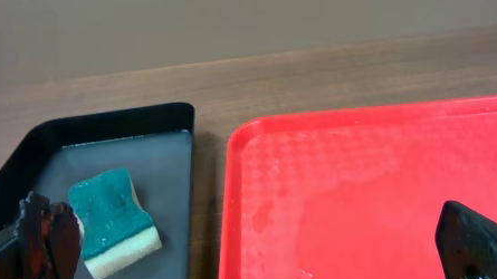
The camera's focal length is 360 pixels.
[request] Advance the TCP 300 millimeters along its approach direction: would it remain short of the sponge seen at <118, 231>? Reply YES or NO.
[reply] NO
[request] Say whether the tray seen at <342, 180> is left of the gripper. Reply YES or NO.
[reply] NO
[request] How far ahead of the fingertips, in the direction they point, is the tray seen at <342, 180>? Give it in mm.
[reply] It's 203 millimeters.
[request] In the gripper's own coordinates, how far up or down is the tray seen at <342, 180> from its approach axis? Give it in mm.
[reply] For the arm to point straight at the tray seen at <342, 180>, its up/down shift in the gripper's own frame is 153 millimeters down.
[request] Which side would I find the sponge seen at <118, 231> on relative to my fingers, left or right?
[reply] Left, I think.
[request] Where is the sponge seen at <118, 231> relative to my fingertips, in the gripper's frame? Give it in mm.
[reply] The gripper should go 104 millimeters left, 142 millimeters down and 128 millimeters forward.
